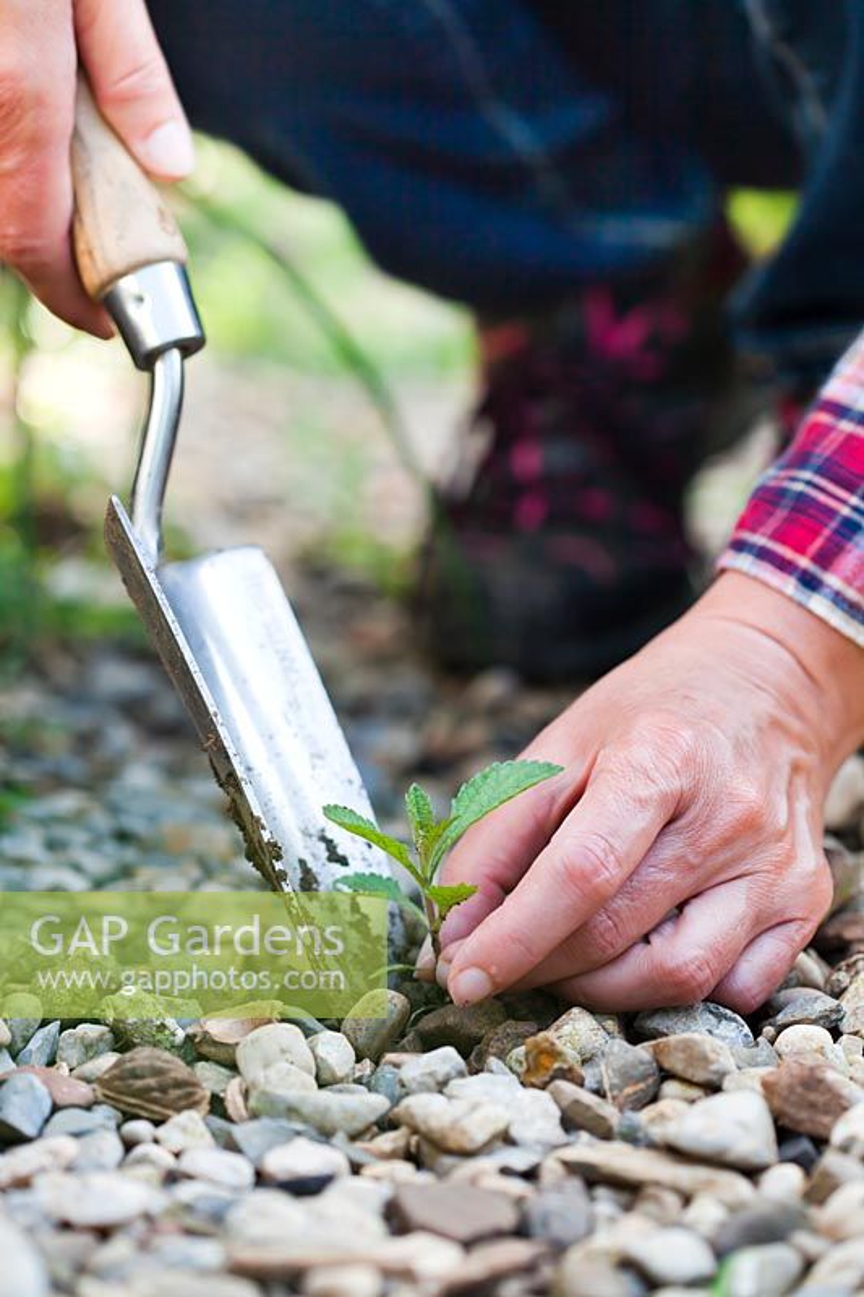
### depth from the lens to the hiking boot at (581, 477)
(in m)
1.023 m from the camera.

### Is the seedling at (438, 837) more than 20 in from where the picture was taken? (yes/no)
yes

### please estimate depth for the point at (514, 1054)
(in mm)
Roughly 584 mm from the viewpoint.

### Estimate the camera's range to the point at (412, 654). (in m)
I'd estimate 1.056 m.

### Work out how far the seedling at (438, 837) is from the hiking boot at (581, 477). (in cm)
Roughly 43.4 cm in a straight line.

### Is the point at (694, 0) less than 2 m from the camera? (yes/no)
yes

